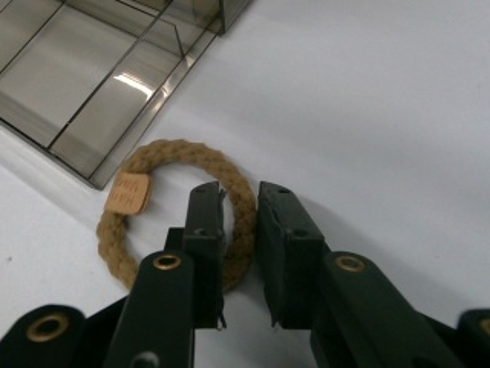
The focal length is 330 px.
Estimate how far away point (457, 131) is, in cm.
11.3
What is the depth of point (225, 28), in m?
0.141
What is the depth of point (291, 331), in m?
0.098
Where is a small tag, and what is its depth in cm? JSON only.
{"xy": [127, 201], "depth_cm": 11.2}
